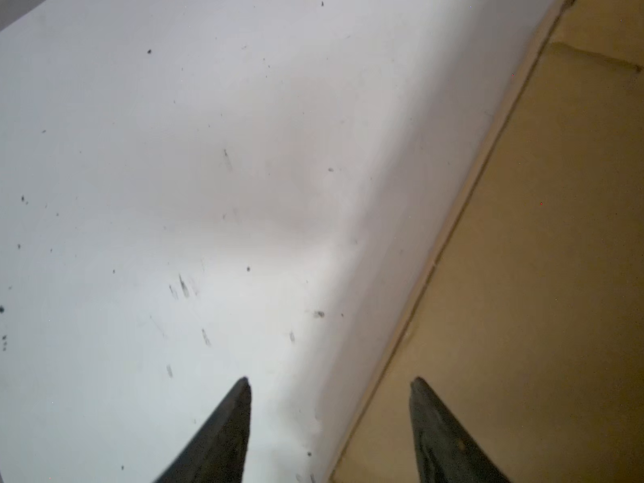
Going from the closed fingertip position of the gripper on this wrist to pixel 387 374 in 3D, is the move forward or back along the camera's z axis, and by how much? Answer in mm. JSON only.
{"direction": "forward", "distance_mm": 73}

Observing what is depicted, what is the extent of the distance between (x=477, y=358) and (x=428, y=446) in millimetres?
98

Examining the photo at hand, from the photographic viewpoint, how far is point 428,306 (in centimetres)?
16.0

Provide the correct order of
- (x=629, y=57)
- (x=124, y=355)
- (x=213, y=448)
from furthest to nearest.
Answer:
(x=124, y=355), (x=629, y=57), (x=213, y=448)

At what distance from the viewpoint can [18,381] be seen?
23.4 centimetres

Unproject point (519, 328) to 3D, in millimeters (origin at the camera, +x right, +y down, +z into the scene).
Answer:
(112, 46, 151)

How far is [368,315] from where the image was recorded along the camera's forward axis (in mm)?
168

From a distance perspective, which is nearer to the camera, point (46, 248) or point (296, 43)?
point (296, 43)

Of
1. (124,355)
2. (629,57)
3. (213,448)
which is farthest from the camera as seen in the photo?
(124,355)

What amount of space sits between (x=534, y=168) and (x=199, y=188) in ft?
0.660

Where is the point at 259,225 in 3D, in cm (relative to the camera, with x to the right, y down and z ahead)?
(-4.0, -1.0, 17.8)

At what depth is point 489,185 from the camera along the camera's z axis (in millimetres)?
148

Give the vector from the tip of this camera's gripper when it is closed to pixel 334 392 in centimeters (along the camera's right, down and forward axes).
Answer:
(0.6, 4.3, 8.1)

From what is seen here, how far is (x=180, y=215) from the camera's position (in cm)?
18.9

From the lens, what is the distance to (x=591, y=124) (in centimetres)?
13.5

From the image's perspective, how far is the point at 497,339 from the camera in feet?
0.506

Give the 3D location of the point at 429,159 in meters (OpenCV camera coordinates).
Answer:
(0.061, -0.044, 0.153)

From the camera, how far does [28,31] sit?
20.1cm

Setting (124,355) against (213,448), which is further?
(124,355)

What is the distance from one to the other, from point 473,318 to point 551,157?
0.091 metres

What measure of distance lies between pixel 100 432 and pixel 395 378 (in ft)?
0.769

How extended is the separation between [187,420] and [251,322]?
0.293 ft

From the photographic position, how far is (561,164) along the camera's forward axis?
13.9cm

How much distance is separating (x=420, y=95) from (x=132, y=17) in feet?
0.646

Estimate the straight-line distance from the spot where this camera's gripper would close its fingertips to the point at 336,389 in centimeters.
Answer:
9.1

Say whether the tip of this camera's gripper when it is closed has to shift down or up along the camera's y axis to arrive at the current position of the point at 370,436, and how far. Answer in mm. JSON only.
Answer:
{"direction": "down", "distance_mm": 68}

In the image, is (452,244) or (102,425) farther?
(102,425)
